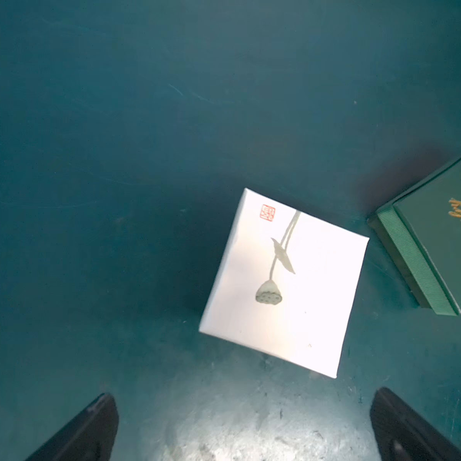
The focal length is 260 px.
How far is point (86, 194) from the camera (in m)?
0.184
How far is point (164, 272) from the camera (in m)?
0.185
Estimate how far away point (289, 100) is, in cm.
21.6
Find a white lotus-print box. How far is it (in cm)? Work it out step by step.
Location: (285, 283)
Endpoints: (221, 259), (352, 305)
Apparent size = √((352 - 221)² + (305 - 259)²) = 139 px
Actual size ≈ 8.7 cm
Depth = focal length · actual size / apparent size = 260 · 8.7 / 139 = 16.3 cm
